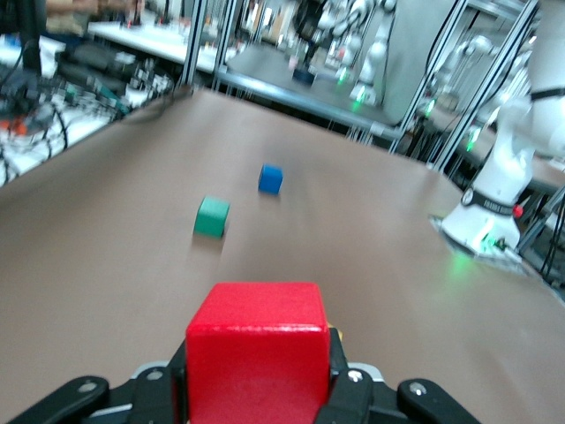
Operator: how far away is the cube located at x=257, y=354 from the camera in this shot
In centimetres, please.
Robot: 11.3 cm
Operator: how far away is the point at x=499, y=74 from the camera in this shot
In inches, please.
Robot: 55.8 in
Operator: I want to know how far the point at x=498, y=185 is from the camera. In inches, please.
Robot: 33.7 in
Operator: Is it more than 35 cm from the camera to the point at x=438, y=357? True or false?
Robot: True
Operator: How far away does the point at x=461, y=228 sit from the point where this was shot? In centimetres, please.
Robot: 92.8 cm
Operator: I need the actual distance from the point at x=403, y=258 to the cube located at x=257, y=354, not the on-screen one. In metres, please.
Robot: 0.718 m
